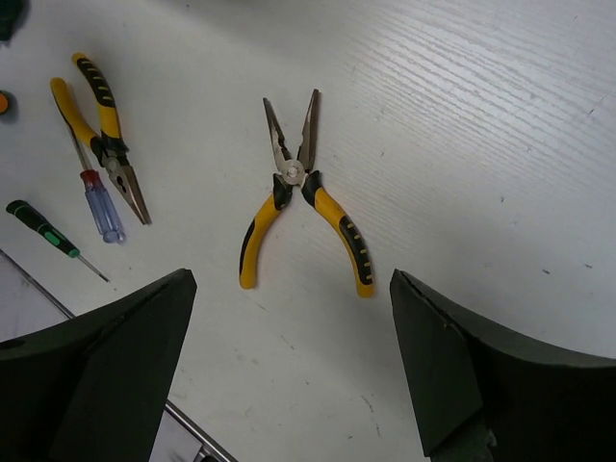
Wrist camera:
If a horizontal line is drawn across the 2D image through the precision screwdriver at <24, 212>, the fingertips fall below it.
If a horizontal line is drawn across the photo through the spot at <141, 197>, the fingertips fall below it.
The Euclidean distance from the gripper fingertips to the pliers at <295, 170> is 5.6 inches.
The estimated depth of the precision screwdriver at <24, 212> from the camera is 16.0 inches.
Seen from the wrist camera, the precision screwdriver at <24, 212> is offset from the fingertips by 12.0 inches to the left.
